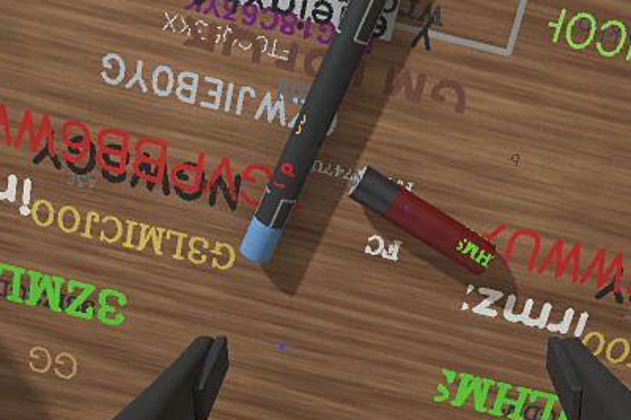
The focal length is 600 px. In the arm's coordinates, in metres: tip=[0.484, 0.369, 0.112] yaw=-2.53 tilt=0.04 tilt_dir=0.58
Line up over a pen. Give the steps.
Pen: pixel (343, 54)
Where the gripper would land: (394, 252)
Error right in the picture ~ -0.013 m
Error up in the picture ~ 0.060 m
Picture right, in the arm's axes = (cos(yaw), sin(yaw)) = (cos(-2.53), sin(-2.53)) = (-0.819, -0.574)
Picture up, in the arm's axes = (-sin(yaw), cos(yaw)) = (0.574, -0.819)
Move = error right * picture right + error up * picture up = -0.013 * (-0.819, -0.574) + 0.060 * (0.574, -0.819) = (0.045, -0.042) m
Goal = tip + move = (0.484, 0.369) + (0.045, -0.042) = (0.529, 0.327) m
Length of the move = sqrt(0.045**2 + (-0.042)**2) = 0.062 m
Already lined up (within 0.02 m)? 0.062 >= 0.02, so no
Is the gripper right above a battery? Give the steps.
Battery: pixel (422, 221)
Where the gripper would land: (394, 252)
Error right in the picture ~ 0.008 m
Error up in the picture ~ 0.015 m
Picture right, in the arm's axes = (cos(yaw), sin(yaw)) = (cos(-2.53), sin(-2.53)) = (-0.819, -0.574)
Picture up, in the arm's axes = (-sin(yaw), cos(yaw)) = (0.574, -0.819)
Move = error right * picture right + error up * picture up = 0.008 * (-0.819, -0.574) + 0.015 * (0.574, -0.819) = (0.002, -0.017) m
Goal = tip + move = (0.484, 0.369) + (0.002, -0.017) = (0.486, 0.352) m
Length of the move = sqrt(0.002**2 + (-0.017)**2) = 0.017 m
Lined up (within 0.02 m)? 0.017 < 0.02, so yes
